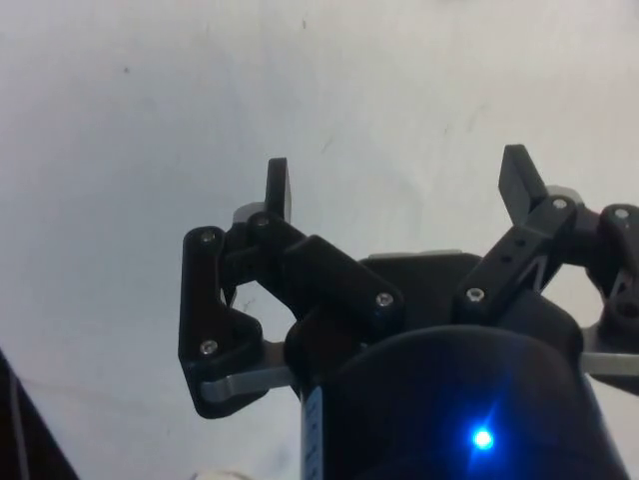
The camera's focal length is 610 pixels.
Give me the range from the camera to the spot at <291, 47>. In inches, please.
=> approximately 14.8 inches
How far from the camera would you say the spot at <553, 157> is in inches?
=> approximately 17.5 inches
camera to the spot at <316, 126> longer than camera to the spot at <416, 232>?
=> no
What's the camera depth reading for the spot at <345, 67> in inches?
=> approximately 15.2 inches
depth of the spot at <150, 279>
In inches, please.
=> approximately 19.8 inches
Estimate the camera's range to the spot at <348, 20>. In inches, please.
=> approximately 14.4 inches
